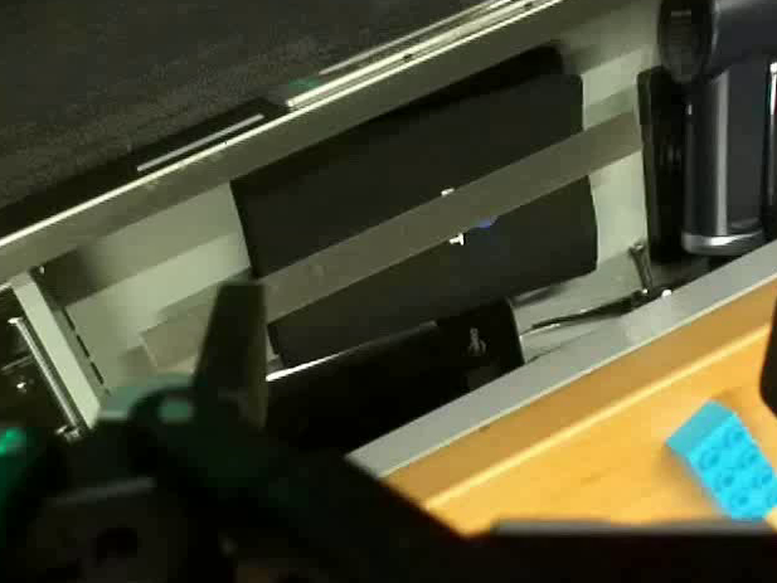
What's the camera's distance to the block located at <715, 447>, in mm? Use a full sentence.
Along the camera's viewing axis, the block located at <715, 447> is 450 millimetres out.
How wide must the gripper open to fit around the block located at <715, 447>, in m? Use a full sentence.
The block located at <715, 447> is roughly 0.03 metres across.
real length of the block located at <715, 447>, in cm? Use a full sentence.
The longest visible dimension of the block located at <715, 447> is 6 centimetres.
